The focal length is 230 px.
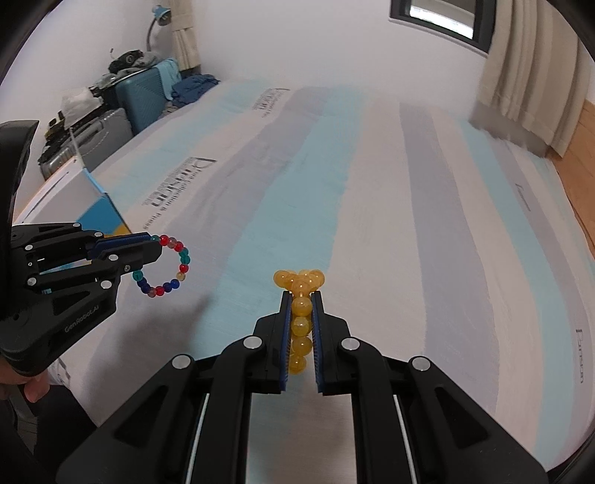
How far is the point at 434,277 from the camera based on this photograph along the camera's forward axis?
0.323 m

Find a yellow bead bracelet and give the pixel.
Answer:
[300, 316]

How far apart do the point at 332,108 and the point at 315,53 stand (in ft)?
1.204

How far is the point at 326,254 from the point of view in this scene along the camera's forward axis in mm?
347

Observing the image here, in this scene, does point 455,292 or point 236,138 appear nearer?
point 455,292

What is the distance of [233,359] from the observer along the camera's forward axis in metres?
0.064

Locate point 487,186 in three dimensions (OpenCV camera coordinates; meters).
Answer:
(0.563, -0.174, 0.518)

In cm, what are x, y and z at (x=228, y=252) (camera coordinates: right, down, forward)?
(-11.5, 1.4, 34.2)

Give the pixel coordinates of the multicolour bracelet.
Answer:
(182, 267)

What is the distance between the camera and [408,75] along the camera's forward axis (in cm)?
74.7

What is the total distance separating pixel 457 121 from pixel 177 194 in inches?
44.01

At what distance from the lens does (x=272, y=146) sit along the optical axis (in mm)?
571

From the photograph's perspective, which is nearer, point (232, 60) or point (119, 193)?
point (119, 193)

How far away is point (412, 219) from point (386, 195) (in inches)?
3.11

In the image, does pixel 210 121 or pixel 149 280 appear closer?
pixel 149 280

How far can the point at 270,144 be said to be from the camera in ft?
1.902

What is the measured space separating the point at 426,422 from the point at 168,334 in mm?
307

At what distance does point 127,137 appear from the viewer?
723 mm

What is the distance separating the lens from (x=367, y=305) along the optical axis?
0.293 metres
